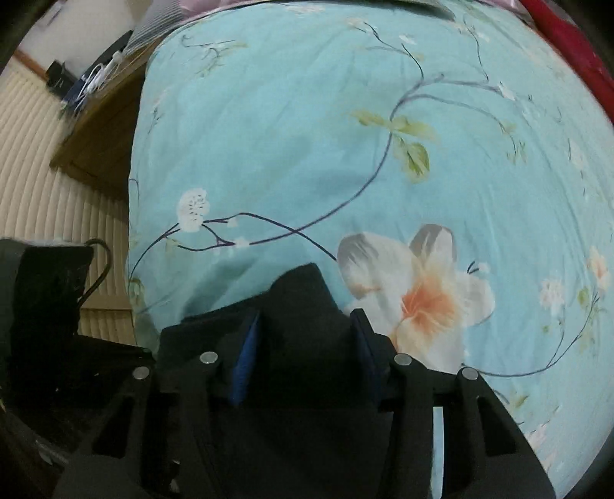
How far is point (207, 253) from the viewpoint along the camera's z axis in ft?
0.463

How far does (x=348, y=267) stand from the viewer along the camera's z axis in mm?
129

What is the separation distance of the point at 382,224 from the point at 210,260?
0.107 m

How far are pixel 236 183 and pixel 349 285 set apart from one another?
0.097 m

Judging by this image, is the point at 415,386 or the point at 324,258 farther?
the point at 324,258

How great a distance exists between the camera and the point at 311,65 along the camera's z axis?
6.25 inches

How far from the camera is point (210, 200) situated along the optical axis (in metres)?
0.148

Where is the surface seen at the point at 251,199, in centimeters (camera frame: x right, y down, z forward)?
(-3.3, -3.2, 14.3)

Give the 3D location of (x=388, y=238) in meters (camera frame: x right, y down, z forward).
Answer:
(0.048, -0.007, 0.128)

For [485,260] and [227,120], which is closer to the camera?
[485,260]

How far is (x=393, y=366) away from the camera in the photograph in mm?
73

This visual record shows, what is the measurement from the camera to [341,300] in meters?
0.127

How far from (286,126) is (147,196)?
0.125 metres

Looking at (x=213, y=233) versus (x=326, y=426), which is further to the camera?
(x=213, y=233)

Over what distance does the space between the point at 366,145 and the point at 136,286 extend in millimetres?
198

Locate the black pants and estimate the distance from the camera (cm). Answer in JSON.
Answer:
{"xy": [298, 307], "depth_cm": 12.1}

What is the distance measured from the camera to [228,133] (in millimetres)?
156

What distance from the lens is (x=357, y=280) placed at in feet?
0.418
